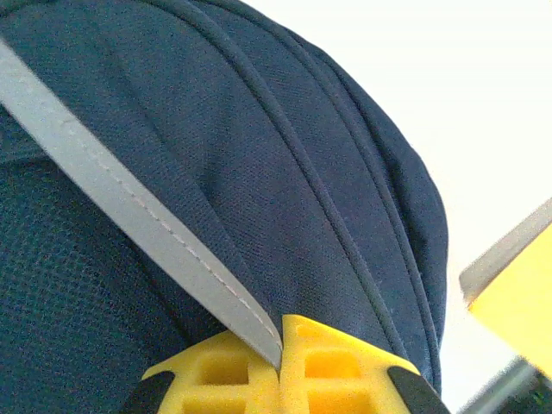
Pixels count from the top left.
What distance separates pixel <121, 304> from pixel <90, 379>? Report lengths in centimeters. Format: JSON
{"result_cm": 1.8}
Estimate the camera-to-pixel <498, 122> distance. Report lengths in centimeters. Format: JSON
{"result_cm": 39.9}
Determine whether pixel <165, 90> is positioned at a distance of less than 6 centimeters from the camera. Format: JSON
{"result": false}
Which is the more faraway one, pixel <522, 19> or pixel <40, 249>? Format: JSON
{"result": "pixel <522, 19>"}
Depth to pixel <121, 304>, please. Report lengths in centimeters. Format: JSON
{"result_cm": 7.8}
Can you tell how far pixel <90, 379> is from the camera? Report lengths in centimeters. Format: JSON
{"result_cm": 7.6}
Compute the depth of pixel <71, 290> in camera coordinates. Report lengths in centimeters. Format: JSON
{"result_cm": 7.4}
